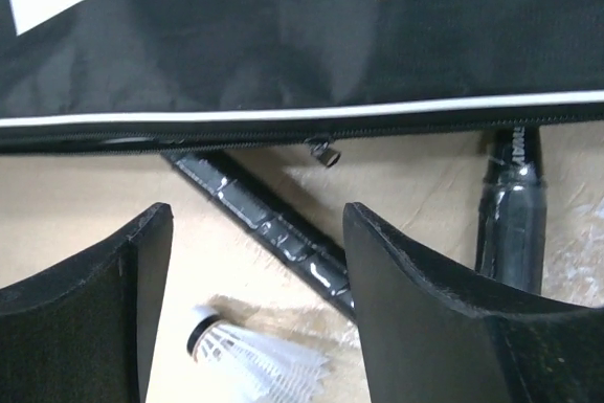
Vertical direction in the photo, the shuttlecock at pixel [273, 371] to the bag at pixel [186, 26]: up.
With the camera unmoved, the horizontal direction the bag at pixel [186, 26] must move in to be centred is right.
